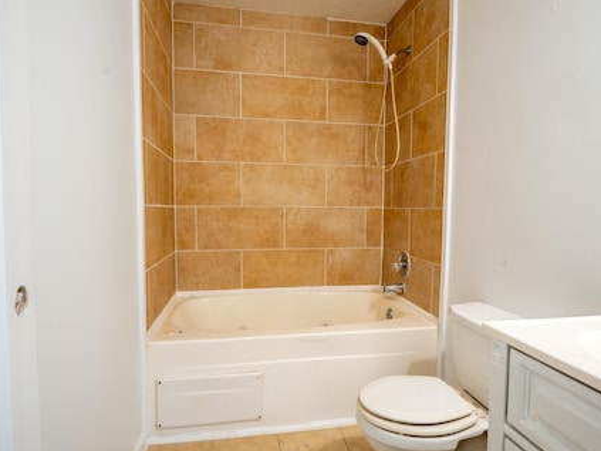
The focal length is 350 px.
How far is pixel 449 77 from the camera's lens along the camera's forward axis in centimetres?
177

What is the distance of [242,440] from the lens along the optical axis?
1.69m

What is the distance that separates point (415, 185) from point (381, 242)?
0.63 meters

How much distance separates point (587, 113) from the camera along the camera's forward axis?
106 centimetres

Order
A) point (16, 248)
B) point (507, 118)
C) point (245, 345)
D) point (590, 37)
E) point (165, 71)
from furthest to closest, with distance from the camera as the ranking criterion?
point (165, 71), point (245, 345), point (507, 118), point (590, 37), point (16, 248)

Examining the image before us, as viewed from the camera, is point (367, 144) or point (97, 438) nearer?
point (97, 438)

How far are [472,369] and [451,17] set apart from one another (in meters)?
1.65

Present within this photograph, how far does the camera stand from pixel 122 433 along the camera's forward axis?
1365 millimetres

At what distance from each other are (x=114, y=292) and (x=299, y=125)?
165cm

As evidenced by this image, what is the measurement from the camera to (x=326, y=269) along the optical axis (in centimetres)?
259

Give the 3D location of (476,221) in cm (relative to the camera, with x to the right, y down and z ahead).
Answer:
(81, -2, 159)

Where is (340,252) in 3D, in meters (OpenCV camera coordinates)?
(0.30, 0.20, 2.59)

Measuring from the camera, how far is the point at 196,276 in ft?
8.00

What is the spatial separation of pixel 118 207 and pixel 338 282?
5.43 ft

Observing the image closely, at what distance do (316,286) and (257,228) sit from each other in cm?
60

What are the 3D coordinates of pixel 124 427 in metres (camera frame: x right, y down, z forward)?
(-0.69, 0.79, 1.38)

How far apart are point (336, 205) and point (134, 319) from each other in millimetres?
1522

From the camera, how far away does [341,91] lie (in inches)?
99.5

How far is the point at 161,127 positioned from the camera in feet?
6.63

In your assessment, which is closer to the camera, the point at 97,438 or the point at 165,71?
the point at 97,438

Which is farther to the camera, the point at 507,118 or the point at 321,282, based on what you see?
the point at 321,282

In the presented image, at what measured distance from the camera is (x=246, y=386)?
1.72m

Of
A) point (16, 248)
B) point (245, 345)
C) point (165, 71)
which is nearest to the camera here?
point (16, 248)
